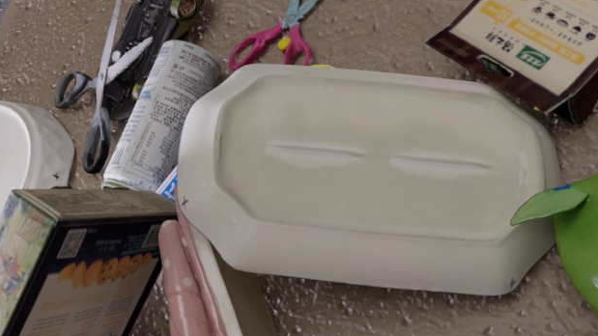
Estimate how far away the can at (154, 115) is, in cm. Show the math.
Edges: (197, 45), (130, 189)
Actual span ≈ 14.0 cm
Apparent span = √((197 - 130)² + (189 - 45)²) = 159 px
Focal length ≈ 890 px
Depth = focal length × actual span / apparent span = 890 × 14.0 / 159 = 78.4 cm
